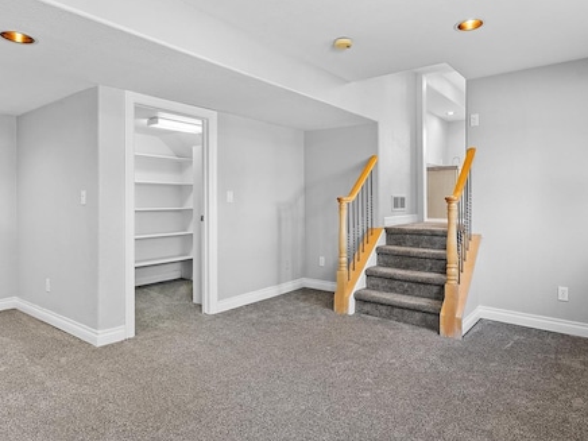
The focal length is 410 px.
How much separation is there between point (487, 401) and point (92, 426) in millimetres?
2110

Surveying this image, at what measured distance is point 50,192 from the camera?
392 cm

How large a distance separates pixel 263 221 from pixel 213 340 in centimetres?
175

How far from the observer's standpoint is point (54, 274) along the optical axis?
3871mm

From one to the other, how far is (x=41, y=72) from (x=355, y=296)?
325 cm

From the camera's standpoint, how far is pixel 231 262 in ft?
14.6

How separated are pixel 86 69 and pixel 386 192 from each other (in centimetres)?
331

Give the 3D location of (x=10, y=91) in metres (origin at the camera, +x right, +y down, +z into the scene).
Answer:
(-2.37, -1.09, 3.45)

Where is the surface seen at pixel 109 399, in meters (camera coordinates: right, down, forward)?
(-1.05, 1.02, 2.43)

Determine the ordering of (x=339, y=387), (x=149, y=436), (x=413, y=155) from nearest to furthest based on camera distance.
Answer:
(x=149, y=436) < (x=339, y=387) < (x=413, y=155)

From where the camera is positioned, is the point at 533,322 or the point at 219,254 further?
the point at 219,254

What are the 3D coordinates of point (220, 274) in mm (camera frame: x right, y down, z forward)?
(-757, 552, 4315)

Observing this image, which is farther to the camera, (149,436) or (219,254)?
(219,254)

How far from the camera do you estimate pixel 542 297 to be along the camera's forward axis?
11.8 ft

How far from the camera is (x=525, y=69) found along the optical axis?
3.60 meters

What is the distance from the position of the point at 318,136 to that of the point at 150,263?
2.70 m

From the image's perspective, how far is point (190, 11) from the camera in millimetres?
2504

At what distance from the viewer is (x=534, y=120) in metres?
3.59

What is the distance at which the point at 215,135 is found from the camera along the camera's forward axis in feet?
13.7

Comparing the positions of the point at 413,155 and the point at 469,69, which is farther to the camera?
the point at 413,155

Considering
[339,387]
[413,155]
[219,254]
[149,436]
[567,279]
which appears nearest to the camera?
[149,436]

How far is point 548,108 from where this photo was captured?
11.6ft

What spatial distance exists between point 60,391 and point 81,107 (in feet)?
7.32
